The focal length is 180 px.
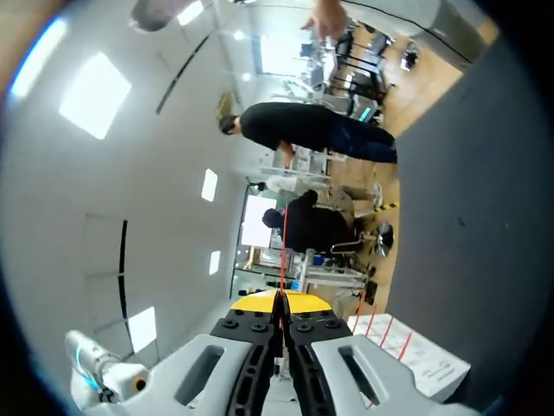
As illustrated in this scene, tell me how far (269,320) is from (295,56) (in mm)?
5901

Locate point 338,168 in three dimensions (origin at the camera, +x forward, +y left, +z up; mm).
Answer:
(3613, -1198, 908)

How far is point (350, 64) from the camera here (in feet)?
5.840

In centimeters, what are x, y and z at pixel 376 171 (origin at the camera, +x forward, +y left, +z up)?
(194.4, -114.6, 49.1)

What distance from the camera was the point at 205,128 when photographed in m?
2.862

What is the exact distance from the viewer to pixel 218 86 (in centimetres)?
278.0

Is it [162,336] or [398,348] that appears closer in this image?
[398,348]

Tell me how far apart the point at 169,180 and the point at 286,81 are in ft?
8.057

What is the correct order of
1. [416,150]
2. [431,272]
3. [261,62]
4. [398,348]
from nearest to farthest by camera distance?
1. [398,348]
2. [431,272]
3. [416,150]
4. [261,62]

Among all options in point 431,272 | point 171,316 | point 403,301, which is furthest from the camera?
point 171,316

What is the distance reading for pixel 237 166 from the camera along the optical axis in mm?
4739

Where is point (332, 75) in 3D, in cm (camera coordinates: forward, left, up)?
(146.3, -53.6, 142.1)

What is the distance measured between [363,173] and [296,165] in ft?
7.781

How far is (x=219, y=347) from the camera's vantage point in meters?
0.046

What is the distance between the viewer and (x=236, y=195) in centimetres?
538.9

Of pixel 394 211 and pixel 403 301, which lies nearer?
pixel 403 301

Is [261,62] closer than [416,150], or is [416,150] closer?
[416,150]

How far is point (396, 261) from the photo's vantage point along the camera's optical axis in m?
0.367

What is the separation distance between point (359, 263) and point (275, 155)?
339.7cm

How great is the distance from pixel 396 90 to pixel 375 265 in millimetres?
1954

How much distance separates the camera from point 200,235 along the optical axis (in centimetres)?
347.9

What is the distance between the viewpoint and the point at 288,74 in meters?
4.656

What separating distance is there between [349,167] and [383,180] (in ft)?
4.137
